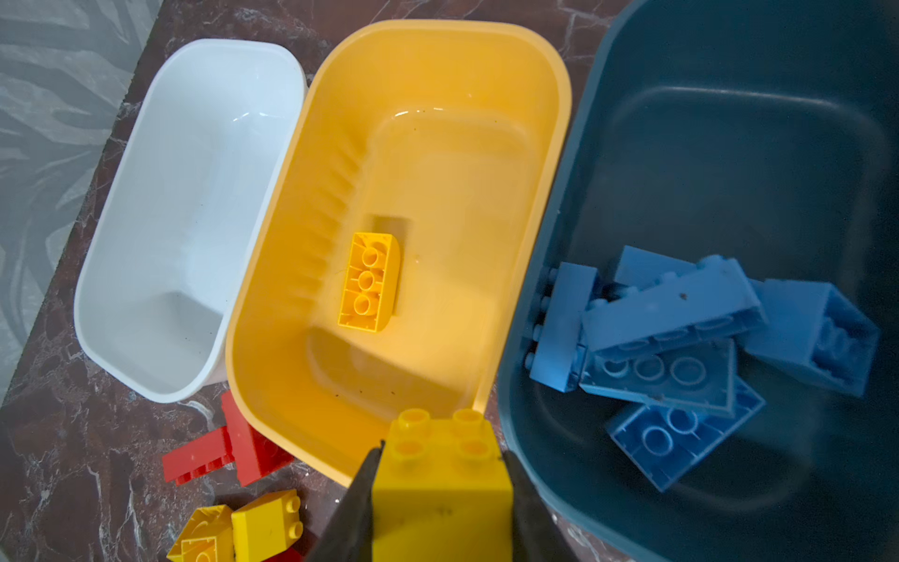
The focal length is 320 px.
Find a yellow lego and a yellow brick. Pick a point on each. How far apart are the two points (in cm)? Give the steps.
Yellow lego: pixel (441, 490), depth ≈ 7.1 cm
Yellow brick: pixel (204, 543), depth ≈ 21.2 cm
Offset in the image plane ≈ 19.8 cm
Depth offset = 21.2 − 7.1 = 14.1 cm
Total distance = √(offset in the image plane² + depth offset²) = √(19.8² + 14.1²) = 24.3 cm
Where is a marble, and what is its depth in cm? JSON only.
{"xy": [89, 504], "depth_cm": 30.7}
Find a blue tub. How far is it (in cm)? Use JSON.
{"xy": [735, 139], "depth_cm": 18.6}
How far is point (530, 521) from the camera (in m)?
0.07
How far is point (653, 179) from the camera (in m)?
0.20
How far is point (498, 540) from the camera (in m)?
0.07
